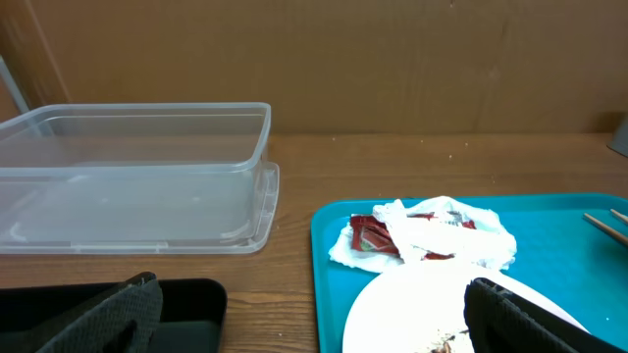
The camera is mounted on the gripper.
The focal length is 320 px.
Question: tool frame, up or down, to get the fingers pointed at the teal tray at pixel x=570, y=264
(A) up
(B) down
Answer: (B) down

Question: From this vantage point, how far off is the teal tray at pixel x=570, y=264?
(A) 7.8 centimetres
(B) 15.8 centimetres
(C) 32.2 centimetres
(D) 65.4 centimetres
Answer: (C) 32.2 centimetres

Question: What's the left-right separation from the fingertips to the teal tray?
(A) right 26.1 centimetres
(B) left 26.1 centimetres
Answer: (A) right 26.1 centimetres

